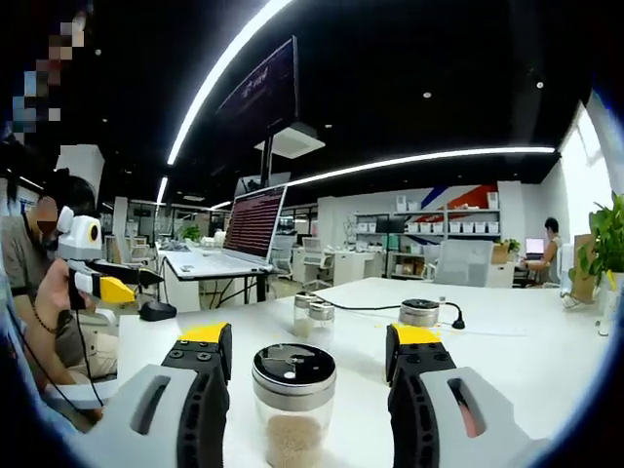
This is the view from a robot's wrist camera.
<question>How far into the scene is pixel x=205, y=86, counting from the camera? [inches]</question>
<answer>about 63.0 inches</answer>
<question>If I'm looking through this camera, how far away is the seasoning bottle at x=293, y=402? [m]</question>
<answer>about 0.086 meters</answer>
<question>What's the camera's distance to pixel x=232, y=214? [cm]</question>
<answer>about 81.2 centimeters</answer>
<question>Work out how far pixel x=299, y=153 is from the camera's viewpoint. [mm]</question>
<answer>about 3579 millimeters</answer>
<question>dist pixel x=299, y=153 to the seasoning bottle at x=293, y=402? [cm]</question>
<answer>about 383.1 centimeters</answer>
